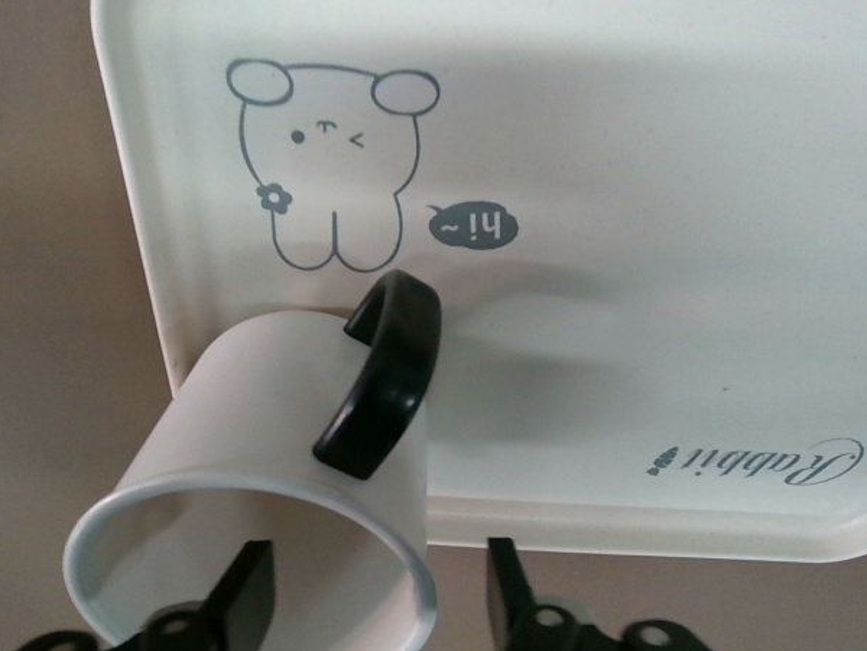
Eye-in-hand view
Input: Could you work out how far sideways the hand must move to line up with the tray @ [643, 217]? I need it in inches.
Output: Right by 3.2 inches
Input: What's the range from the camera to the tray @ [643, 217]? I need it in inches.
Output: 6.9 inches
Input: Is the tray @ [643, 217] higher or lower than the gripper's aim point in the wrist camera, and by what distance? I need it in inches.
Output: Up by 4.1 inches
